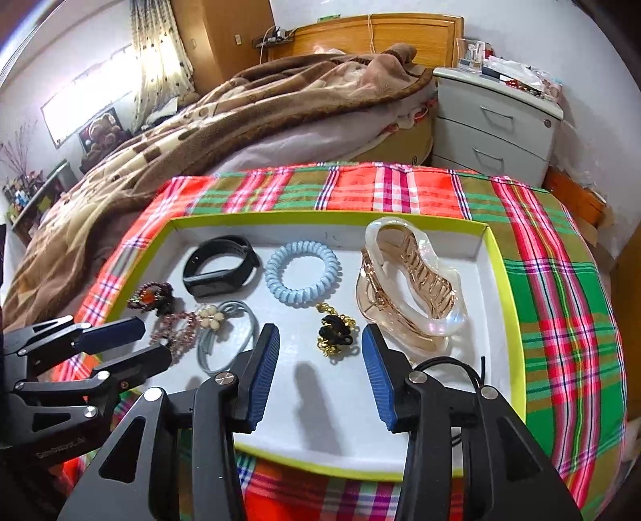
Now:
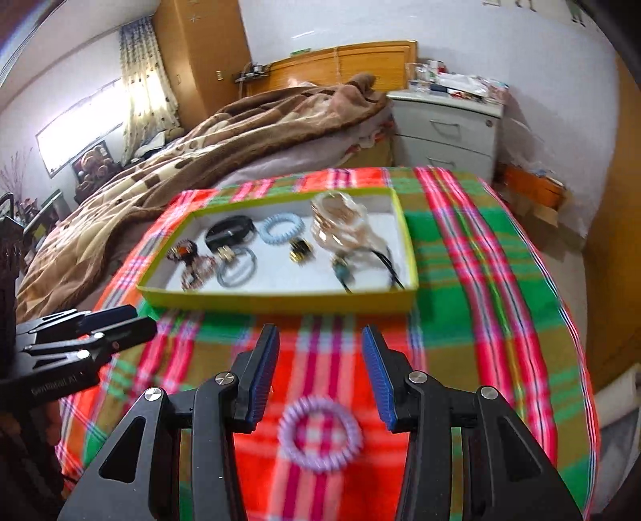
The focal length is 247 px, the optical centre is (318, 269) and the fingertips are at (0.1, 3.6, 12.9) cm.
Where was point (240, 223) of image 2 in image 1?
[236, 253]
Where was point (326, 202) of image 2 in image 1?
[382, 235]
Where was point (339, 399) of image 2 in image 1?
out of view
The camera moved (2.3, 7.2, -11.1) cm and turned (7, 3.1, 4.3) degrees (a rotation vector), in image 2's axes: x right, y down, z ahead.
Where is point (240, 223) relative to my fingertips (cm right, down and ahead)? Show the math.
Same point in image 1: (236, 253)
Lens distortion: small
With the camera's turn undone = (236, 253) rotated by (-7, -3.1, -4.3) degrees = (221, 290)
Parallax in y = 290 - 223 = 67 px
Pixels from centre = 290 - 269 = 21 px
Depth = (focal length * move down - pixels from centre * move ahead) / parallax = (247 * 7.2 - 21 * (-11.1)) / 67 = (1778.4 - (-233.1)) / 67 = 2011.5 / 67 = 30.0 cm
Right of the camera ≈ -10.0 cm
Down from the camera ≈ -5.8 cm
Offset = (right, down, depth) - fingertips = (-10.0, -5.8, 30.0) - (0.1, 3.6, 12.9) = (-10.1, -9.4, 17.1) cm
Between the fingers? no
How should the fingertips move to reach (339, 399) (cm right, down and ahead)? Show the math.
Same point in image 1: out of view, so can't triangulate
Depth by eye ≈ 14.9 cm
Right of the camera ≈ 1.4 cm
Down from the camera ≈ 8.8 cm
Offset = (right, down, depth) - fingertips = (1.4, 8.8, 14.9) - (0.1, 3.6, 12.9) = (1.3, 5.2, 2.0) cm
Between the fingers? no
